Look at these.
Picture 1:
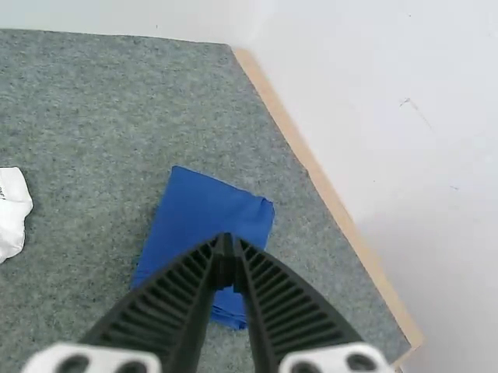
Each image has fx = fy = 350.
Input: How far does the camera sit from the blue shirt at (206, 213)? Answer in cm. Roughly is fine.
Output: 41
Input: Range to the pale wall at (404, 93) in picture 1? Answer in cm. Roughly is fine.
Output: 48
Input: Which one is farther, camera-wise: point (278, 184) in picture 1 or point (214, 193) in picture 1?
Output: point (278, 184) in picture 1
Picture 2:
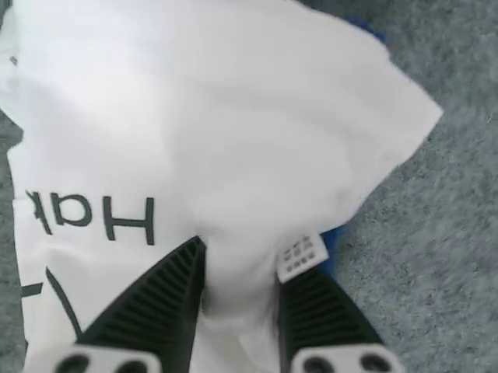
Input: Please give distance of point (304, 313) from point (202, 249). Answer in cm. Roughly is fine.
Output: 4
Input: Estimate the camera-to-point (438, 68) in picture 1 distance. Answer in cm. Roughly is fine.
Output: 44
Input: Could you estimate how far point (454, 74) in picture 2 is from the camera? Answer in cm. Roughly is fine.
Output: 16
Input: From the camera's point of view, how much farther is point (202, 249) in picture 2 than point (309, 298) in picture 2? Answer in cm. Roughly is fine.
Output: 3
